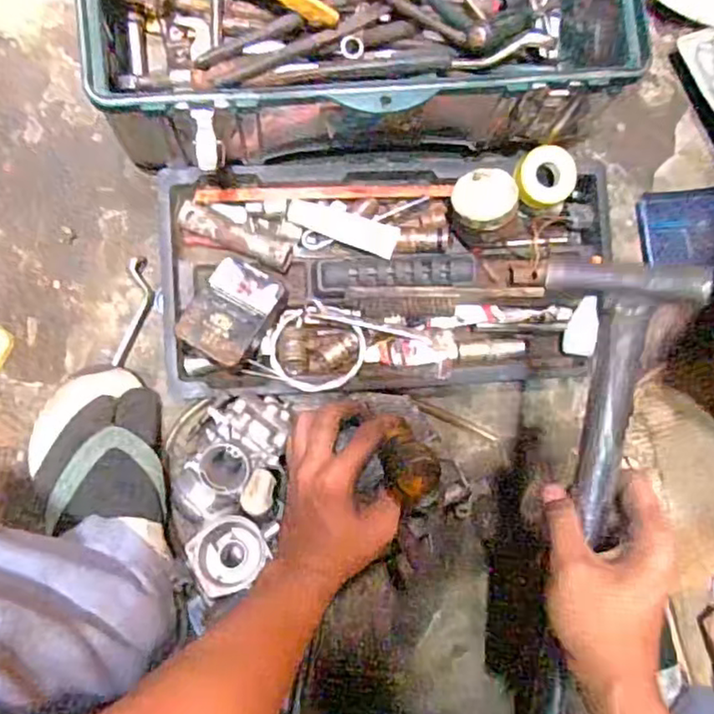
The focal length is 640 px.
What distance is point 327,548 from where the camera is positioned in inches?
18.20

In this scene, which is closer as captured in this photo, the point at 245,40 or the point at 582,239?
the point at 245,40

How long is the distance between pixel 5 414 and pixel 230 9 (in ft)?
1.38

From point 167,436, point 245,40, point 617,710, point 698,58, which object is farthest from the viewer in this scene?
point 698,58

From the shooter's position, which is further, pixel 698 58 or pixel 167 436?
pixel 698 58

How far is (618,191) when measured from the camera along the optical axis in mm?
664

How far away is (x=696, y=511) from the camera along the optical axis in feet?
1.99

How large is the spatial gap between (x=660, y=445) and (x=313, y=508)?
344 mm

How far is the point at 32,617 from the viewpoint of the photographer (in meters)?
0.39

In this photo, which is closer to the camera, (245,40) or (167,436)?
(245,40)

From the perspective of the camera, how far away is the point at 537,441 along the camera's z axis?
63.7cm

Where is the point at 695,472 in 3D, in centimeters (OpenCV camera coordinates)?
(32.4, 11.1, 61.1)

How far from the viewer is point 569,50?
63.6cm

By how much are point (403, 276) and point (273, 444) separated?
19.3cm

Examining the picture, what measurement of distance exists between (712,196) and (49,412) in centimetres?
67.8

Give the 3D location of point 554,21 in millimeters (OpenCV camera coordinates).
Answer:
(200, -339, 645)

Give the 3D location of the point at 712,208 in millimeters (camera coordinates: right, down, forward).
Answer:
(363, -152, 652)

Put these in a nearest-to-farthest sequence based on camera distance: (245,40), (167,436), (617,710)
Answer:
(617,710), (245,40), (167,436)

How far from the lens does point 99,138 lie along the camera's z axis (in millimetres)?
619

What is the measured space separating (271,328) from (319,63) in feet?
0.78

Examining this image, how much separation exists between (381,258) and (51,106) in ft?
1.15

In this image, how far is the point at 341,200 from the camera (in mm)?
612

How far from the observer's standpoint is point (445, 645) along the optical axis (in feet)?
2.05
